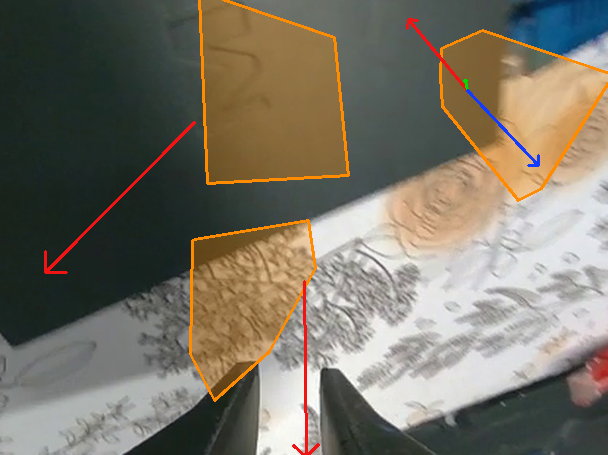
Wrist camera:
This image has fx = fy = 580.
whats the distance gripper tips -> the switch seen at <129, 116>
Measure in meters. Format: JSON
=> {"estimate_m": 0.078}
